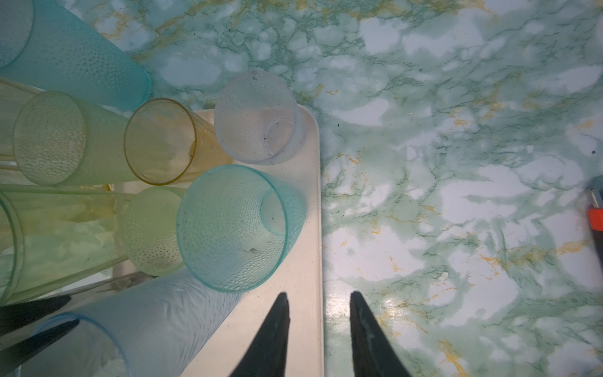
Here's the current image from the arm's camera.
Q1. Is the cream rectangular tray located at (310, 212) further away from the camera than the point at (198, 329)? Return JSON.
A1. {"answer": true}

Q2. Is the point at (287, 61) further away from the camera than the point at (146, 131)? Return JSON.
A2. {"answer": true}

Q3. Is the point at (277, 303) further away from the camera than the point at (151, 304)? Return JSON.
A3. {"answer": false}

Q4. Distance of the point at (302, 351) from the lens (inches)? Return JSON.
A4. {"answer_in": 9.6}

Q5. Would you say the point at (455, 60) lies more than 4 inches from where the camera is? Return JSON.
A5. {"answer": true}

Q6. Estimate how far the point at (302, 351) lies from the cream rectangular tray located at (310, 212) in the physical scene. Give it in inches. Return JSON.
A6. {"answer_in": 5.9}

